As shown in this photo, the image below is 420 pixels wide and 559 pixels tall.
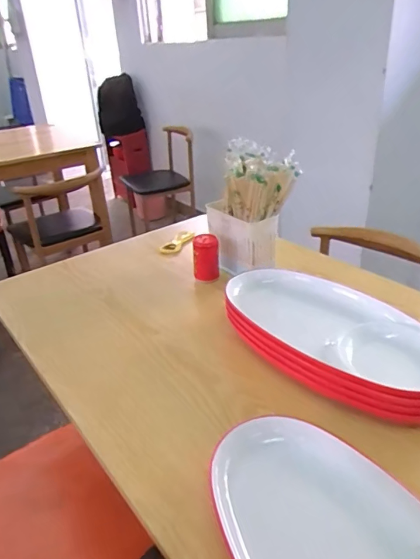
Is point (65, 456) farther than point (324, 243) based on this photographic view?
No

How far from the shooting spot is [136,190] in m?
2.408

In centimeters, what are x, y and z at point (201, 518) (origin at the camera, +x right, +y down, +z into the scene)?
(-0.8, 23.8, 43.9)

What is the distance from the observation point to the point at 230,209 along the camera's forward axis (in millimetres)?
808

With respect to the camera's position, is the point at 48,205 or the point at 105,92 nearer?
the point at 48,205

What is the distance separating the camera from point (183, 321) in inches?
28.49

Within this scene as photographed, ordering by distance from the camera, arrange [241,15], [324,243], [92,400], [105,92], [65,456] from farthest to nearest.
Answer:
[105,92], [241,15], [324,243], [65,456], [92,400]

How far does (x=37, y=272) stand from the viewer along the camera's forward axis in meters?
0.933

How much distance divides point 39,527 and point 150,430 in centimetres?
38.8

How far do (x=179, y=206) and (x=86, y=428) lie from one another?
85.05 inches

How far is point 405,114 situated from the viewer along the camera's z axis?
139.4 cm

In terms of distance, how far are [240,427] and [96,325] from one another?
35.5cm

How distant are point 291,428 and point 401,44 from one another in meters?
1.231

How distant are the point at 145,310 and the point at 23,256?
1.329 metres

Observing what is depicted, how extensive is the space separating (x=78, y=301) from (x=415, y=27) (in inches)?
47.23

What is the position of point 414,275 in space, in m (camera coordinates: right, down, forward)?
(0.661, -0.012, 1.430)

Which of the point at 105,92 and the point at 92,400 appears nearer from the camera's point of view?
the point at 92,400

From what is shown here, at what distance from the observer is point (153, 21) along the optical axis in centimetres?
255.0

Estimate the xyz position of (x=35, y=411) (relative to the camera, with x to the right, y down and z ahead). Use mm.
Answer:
(-576, 435, 1455)

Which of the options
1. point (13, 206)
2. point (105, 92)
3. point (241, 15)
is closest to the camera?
point (13, 206)

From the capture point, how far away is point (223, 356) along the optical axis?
65.0 centimetres

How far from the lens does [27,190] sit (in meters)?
1.573

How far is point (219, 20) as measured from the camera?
7.641 feet
